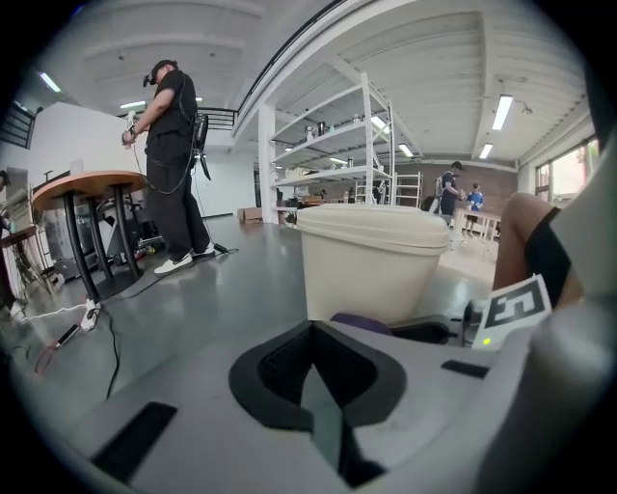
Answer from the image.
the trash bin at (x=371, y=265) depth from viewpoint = 19 cm
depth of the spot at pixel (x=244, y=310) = 56 cm
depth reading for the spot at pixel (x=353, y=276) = 21 cm
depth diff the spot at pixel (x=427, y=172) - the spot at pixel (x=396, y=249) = 413 cm
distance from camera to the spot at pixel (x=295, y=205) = 220 cm
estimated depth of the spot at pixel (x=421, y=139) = 318 cm
